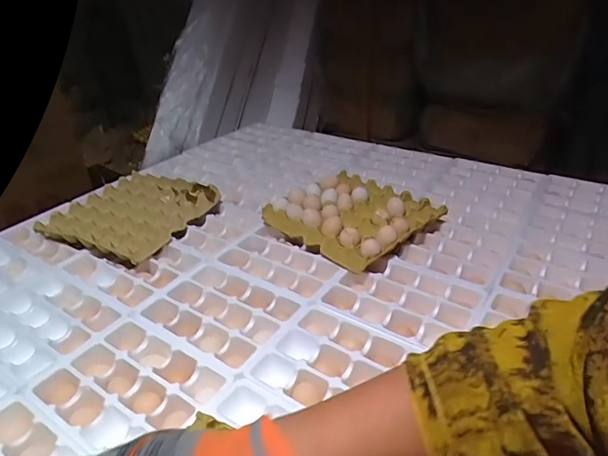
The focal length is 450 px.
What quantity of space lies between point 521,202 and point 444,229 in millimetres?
252

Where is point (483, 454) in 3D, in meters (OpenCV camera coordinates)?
(0.105, 0.132, 0.261)

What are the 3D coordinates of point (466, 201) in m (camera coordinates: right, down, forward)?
(0.415, -0.068, 1.141)

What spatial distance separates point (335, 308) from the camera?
0.769 meters

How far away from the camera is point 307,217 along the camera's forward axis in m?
0.960

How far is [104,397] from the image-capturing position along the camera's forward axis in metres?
0.628

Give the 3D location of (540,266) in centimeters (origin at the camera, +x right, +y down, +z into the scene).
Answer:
(44.4, 7.3, 84.0)

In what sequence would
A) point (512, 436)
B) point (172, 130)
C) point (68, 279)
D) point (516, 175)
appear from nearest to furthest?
1. point (512, 436)
2. point (68, 279)
3. point (516, 175)
4. point (172, 130)

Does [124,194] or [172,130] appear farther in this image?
[172,130]

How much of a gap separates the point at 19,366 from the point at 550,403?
28.33 inches

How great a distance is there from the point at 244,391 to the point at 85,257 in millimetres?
502

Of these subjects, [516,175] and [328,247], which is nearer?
[328,247]

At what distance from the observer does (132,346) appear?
724 millimetres

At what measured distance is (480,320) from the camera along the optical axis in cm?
73.3

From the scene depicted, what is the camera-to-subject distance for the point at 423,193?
1201mm

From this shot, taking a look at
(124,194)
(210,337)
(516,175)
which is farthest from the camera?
(516,175)

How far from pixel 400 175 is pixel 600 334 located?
1123 millimetres

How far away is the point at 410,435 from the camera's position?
0.256 meters

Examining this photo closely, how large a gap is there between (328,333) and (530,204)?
679mm

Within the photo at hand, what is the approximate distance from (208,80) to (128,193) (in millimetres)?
1803

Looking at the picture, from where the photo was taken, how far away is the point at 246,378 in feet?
2.096

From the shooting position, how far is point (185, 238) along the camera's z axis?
0.993m
